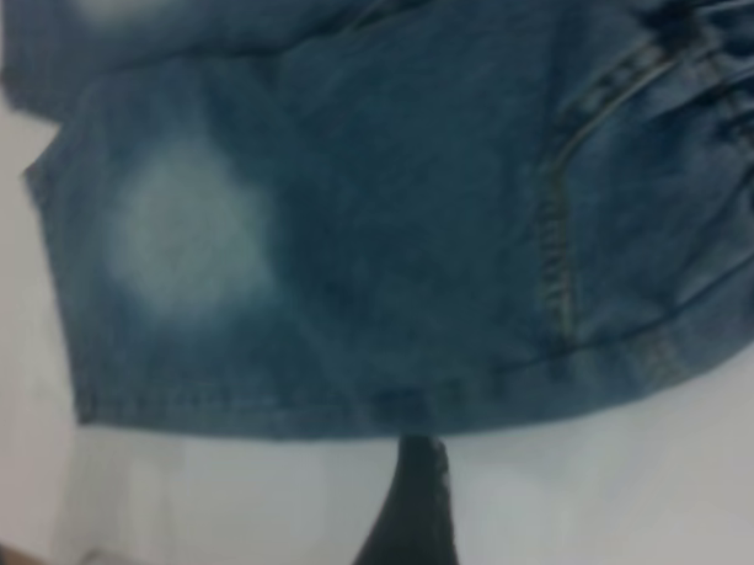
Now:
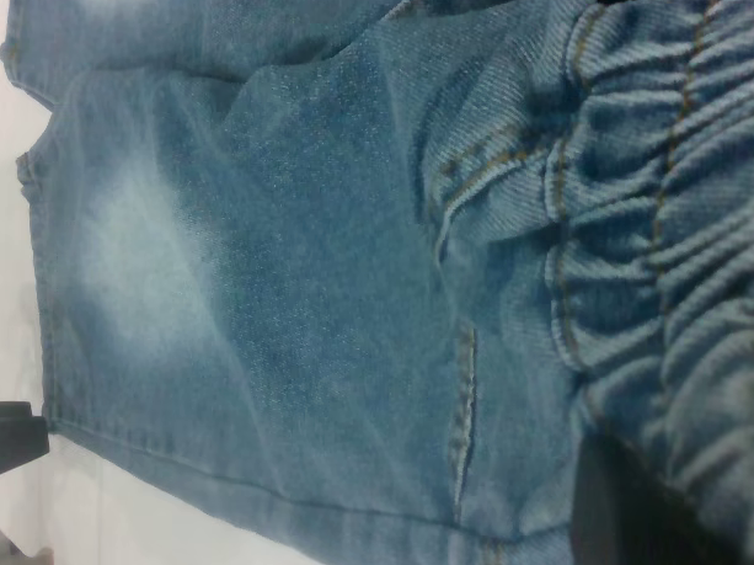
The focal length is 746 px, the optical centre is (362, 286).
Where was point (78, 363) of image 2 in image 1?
[111, 351]
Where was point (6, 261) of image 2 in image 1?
[11, 277]
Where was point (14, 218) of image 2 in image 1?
[17, 234]
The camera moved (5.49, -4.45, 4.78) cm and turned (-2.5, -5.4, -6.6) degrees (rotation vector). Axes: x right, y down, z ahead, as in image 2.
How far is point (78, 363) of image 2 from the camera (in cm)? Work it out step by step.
Match in image 1: (111, 351)
Lens distortion: small
With the camera's turn undone = (111, 351) rotated by (2.5, 5.4, 6.6) degrees = (184, 293)
Disparity in x = 184 − 78 = 106 px
Pixels from centre = 184 − 362 = -178 px
Depth = (focal length × move right − pixels from centre × move ahead) ÷ disparity = (746 × 5.49 − (-178) × 4.78) ÷ 106 = (4095.54 − (-850.84)) ÷ 106 = 4946.38 ÷ 106 = 46.7 cm
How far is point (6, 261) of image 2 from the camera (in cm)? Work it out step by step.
Match in image 1: (11, 277)
Lens distortion: small
With the camera's turn undone = (11, 277) rotated by (2.5, 5.4, 6.6) degrees = (98, 210)
Disparity in x = 98 − 6 = 92 px
Pixels from centre = 98 − 362 = -264 px
Depth = (focal length × move right − pixels from centre × move ahead) ÷ disparity = (746 × 5.49 − (-264) × 4.78) ÷ 92 = (4095.54 − (-1261.92)) ÷ 92 = 5357.46 ÷ 92 = 58.2 cm
